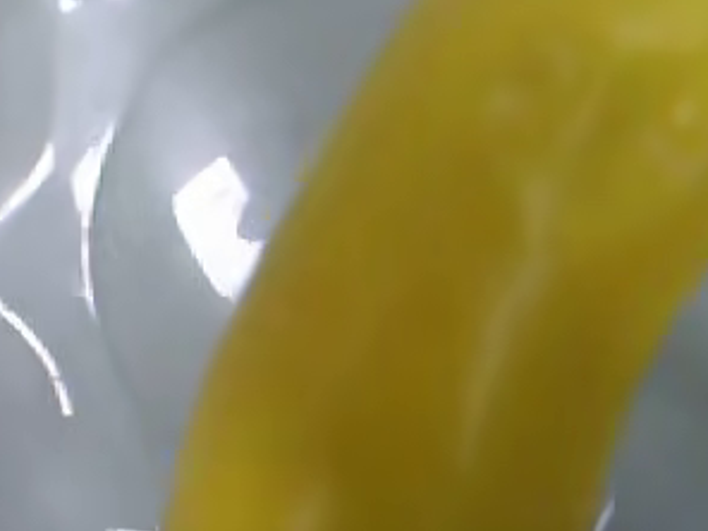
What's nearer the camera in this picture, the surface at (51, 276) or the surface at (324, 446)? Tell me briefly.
The surface at (324, 446), by the look of it.
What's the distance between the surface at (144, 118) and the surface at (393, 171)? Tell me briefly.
3.7 inches
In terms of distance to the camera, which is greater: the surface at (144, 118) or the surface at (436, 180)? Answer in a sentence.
The farther one is the surface at (144, 118).
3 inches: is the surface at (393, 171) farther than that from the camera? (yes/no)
Yes.
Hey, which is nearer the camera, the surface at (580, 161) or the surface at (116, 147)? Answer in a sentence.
It's the surface at (580, 161).
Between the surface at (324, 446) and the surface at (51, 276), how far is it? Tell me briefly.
~4.0 inches
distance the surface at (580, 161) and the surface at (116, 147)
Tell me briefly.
Close to 4.1 inches.
